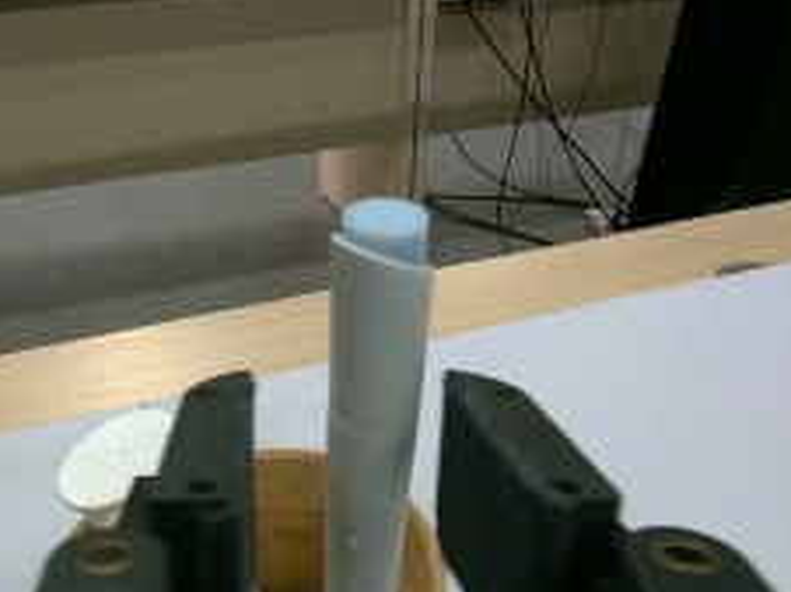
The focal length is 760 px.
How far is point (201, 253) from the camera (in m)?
2.007
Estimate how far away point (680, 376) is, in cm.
32.5
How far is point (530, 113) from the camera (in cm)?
160.5
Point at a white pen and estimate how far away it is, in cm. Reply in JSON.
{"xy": [383, 271], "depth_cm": 8.9}
